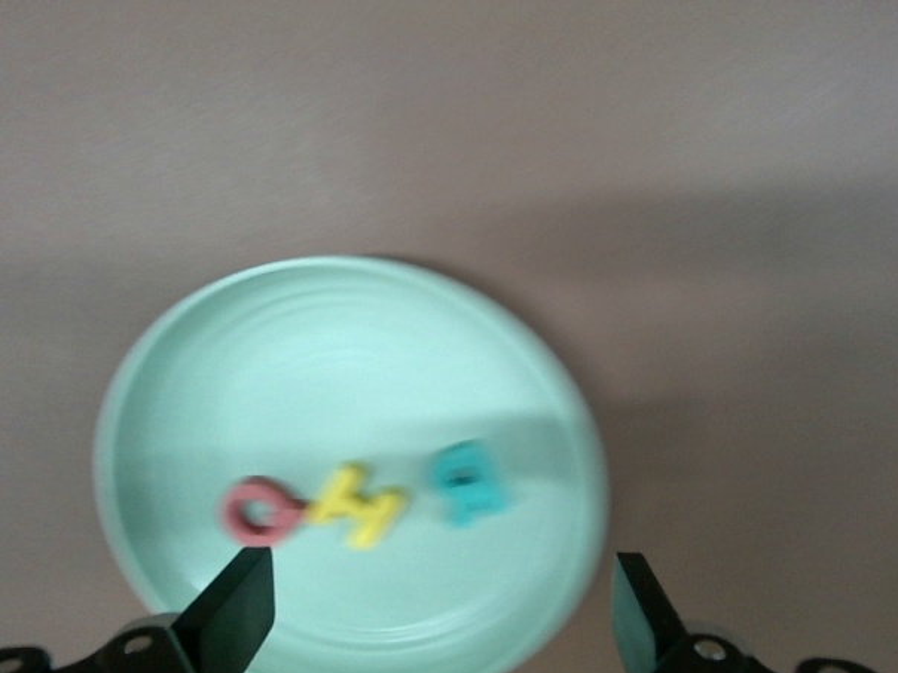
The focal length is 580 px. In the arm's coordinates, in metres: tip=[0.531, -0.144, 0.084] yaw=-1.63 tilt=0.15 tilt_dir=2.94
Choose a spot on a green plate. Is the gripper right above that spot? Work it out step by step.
Green plate: pixel (295, 367)
Spot straight below the gripper: (459, 467)
Offset right in the image ≈ -0.067 m
Offset up in the image ≈ 0.043 m
Image right, in the arm's axes = (cos(yaw), sin(yaw)) = (cos(-1.63), sin(-1.63)) = (-0.059, -0.998)
Image up, in the arm's axes = (-sin(yaw), cos(yaw)) = (0.998, -0.059)
Move = offset right · image right + offset up · image up = -0.067 · (-0.059, -0.998) + 0.043 · (0.998, -0.059) = (0.047, 0.064) m
Target = tip + move = (0.531, -0.144) + (0.047, 0.064) = (0.578, -0.080) m
Length of the move = √(0.047² + 0.064²) = 0.079 m
Lined up (within 0.02 m)? 0.079 ≥ 0.02, so no
